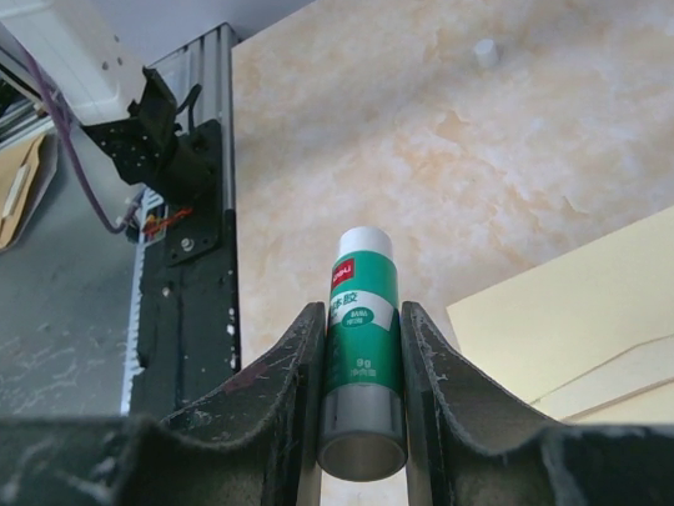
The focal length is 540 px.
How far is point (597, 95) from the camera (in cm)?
45.4
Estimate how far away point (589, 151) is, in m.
0.431
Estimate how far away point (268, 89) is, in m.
0.663
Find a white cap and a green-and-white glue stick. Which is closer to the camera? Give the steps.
White cap: at (363, 239), depth ≈ 16.0 cm
Green-and-white glue stick: at (363, 426), depth ≈ 10.8 cm
Comparison: 10.8 < 16.0
Closer: green-and-white glue stick
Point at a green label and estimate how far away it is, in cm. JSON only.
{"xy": [363, 355], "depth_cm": 12.3}
